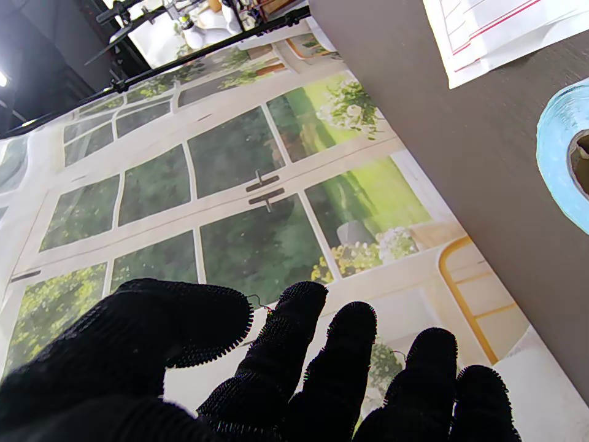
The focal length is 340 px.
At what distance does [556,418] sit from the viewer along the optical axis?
1.212ft

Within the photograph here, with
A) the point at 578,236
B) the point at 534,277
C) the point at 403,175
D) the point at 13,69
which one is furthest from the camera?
the point at 13,69

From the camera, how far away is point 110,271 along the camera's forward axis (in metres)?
0.625

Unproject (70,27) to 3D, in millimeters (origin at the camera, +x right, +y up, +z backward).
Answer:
(-2230, 1916, -3398)

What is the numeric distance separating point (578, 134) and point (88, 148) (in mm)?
1001

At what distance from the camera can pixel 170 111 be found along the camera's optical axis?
2.948 feet

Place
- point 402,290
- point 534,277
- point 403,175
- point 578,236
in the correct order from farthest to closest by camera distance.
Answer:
point 403,175, point 402,290, point 534,277, point 578,236

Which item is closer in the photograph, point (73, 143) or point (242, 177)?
point (242, 177)

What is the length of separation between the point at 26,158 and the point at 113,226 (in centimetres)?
46.6

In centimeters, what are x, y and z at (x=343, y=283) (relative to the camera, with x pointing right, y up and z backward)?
(7.3, -9.4, -50.1)

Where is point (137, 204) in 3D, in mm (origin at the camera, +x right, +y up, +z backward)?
(-336, 34, -719)

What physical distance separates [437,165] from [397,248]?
14.4cm

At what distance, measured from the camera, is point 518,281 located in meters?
0.418

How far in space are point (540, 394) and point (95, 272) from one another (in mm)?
722

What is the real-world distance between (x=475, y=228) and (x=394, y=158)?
21.4 cm

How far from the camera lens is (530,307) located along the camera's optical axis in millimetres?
411

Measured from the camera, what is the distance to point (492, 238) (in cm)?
44.1

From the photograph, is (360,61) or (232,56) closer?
(360,61)

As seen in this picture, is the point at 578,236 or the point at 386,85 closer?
the point at 578,236

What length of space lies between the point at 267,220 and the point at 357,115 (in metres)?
0.311

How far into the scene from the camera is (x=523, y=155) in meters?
0.317

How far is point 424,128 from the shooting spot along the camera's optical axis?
52.2 centimetres

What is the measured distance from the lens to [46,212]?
770 mm
